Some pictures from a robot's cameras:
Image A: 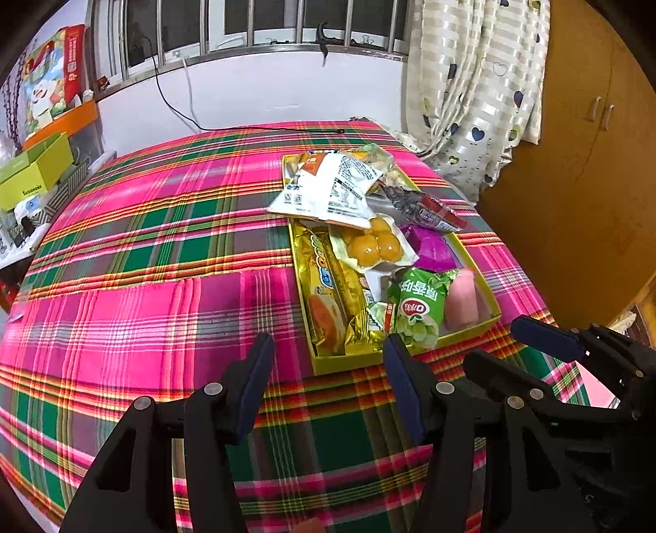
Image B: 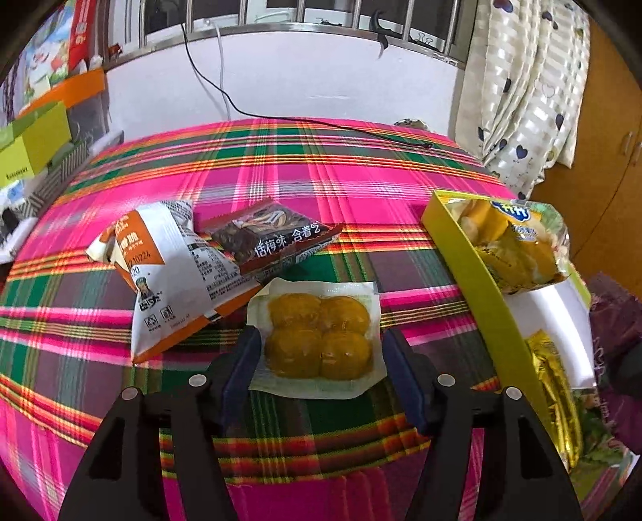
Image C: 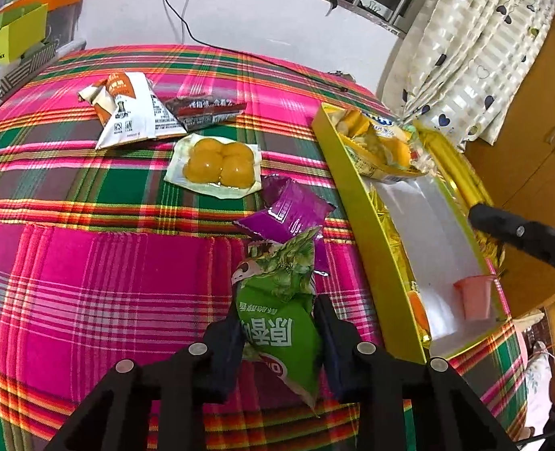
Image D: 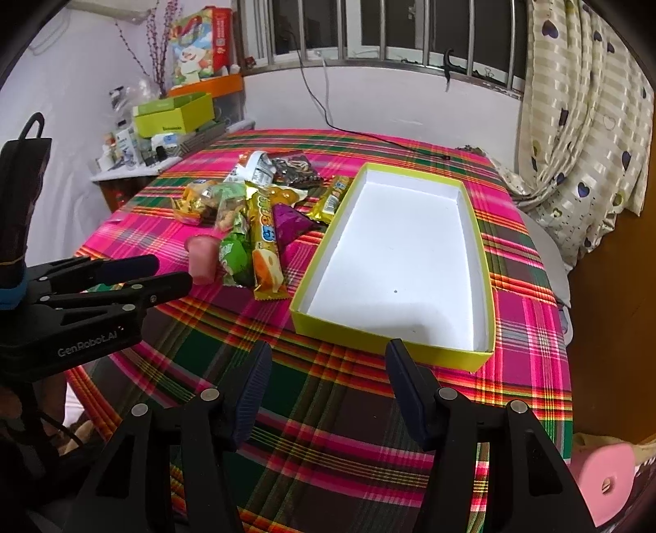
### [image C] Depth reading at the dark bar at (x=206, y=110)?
roughly 19.6 centimetres

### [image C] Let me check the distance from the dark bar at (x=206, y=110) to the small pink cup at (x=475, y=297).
roughly 29.9 centimetres

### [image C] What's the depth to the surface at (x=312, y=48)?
roughly 61.4 centimetres

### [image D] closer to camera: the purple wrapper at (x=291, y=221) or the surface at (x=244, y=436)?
the surface at (x=244, y=436)

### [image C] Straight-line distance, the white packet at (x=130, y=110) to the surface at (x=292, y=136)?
roughly 16.8 centimetres

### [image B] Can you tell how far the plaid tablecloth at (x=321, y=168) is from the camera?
roughly 25.8 centimetres

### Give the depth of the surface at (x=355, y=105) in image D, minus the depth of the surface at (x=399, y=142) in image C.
49.4 centimetres

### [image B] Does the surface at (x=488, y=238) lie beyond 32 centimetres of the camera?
no

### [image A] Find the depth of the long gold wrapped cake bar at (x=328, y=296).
roughly 17.5 centimetres

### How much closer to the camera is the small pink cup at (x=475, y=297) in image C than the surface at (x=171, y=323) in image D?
4.1 centimetres

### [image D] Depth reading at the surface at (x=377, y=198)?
roughly 33.1 centimetres

